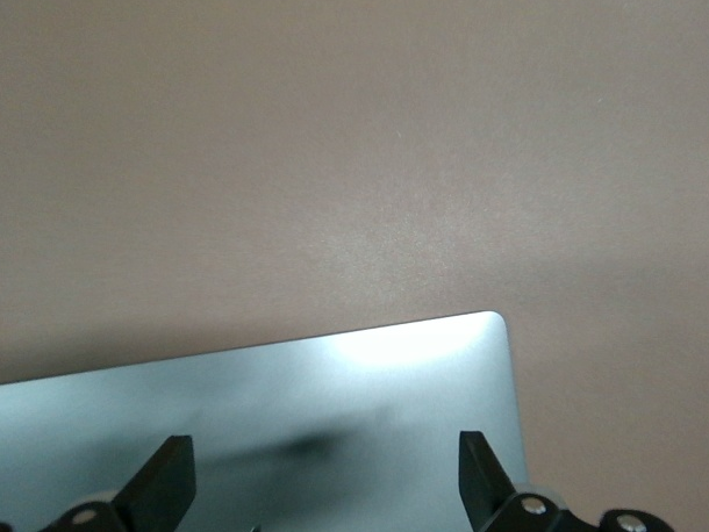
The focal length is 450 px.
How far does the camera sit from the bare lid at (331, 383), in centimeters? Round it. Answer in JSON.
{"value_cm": 24}
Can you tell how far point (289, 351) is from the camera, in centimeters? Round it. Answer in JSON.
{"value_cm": 23}
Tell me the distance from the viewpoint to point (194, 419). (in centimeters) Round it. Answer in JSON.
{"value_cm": 22}
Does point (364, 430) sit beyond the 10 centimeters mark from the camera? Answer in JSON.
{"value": true}
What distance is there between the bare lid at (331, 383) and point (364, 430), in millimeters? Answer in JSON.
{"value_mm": 31}
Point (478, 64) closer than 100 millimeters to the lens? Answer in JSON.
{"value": false}
